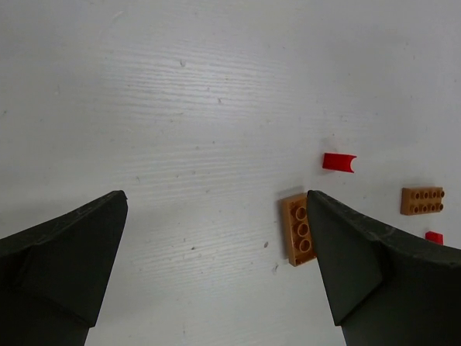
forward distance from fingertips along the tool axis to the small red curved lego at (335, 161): 10.0 centimeters
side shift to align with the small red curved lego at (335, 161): 10.9 centimeters right
